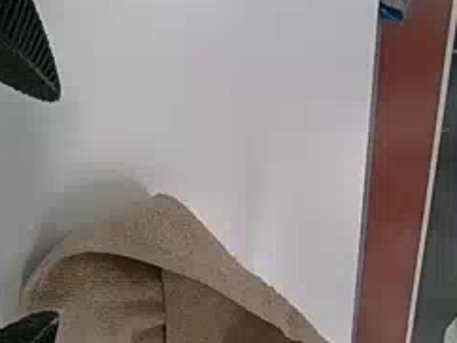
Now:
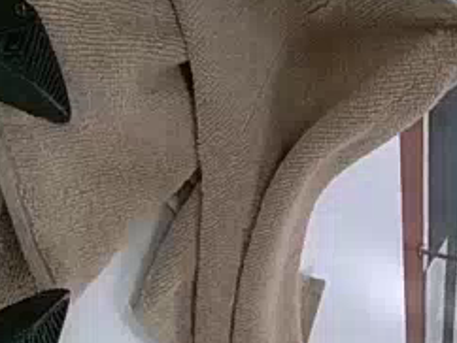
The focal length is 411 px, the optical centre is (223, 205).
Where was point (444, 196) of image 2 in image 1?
[432, 308]
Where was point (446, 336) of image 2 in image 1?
out of view
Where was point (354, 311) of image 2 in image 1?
out of view
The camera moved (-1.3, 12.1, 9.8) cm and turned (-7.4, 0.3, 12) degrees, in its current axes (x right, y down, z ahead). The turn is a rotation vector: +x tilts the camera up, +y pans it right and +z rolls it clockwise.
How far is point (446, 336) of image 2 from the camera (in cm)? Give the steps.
Same point in image 1: out of view, so can't triangulate
Depth ≈ 462.8 cm
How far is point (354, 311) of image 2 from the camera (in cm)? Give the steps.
Same point in image 1: out of view, so can't triangulate
Depth ≈ 48.8 cm
